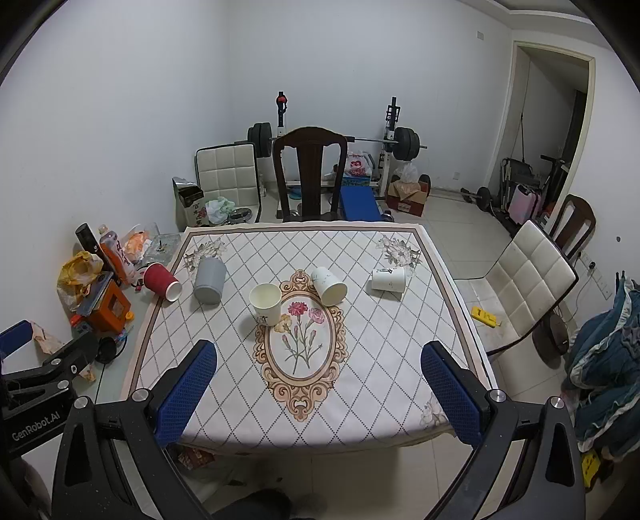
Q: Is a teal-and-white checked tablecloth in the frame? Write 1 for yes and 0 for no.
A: 0
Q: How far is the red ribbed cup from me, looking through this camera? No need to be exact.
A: 579mm.
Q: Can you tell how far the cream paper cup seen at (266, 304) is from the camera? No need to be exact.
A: 527mm.
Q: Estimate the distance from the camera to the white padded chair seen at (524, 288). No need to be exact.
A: 825mm.
